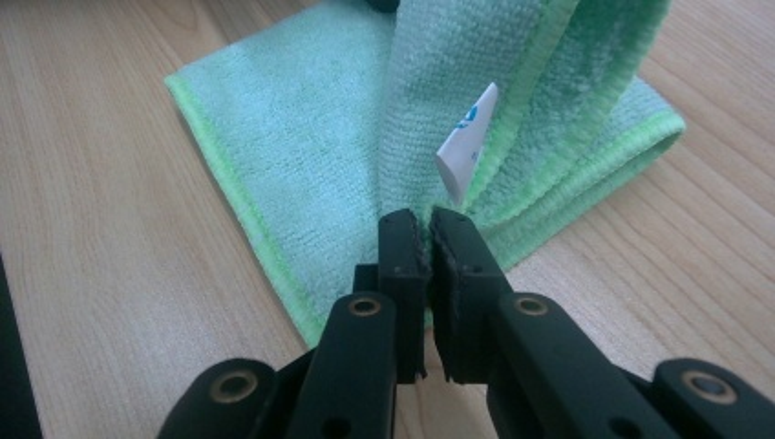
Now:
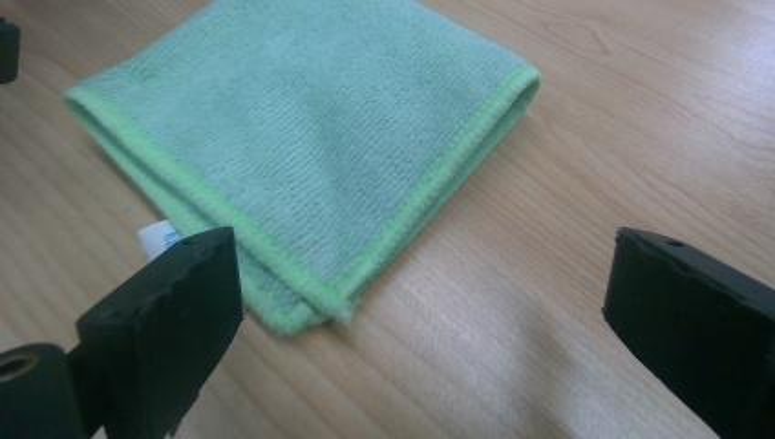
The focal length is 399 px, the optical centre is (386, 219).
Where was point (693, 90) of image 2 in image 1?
out of view
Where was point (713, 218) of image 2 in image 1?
out of view
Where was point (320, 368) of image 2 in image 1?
[704, 162]
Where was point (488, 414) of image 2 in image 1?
out of view
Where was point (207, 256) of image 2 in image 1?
on the gripper
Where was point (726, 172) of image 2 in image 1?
out of view
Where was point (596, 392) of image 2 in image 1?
out of view
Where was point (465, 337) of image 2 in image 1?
out of view
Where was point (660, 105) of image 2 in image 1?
out of view
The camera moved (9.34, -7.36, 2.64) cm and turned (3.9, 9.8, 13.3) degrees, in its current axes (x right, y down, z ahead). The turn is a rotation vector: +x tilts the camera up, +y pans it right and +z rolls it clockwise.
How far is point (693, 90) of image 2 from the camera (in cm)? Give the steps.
In image 1: out of view, so can't triangulate
Depth by eye ≈ 16.2 cm
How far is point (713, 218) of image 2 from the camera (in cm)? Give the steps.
In image 1: out of view, so can't triangulate
Depth by eye ≈ 13.5 cm
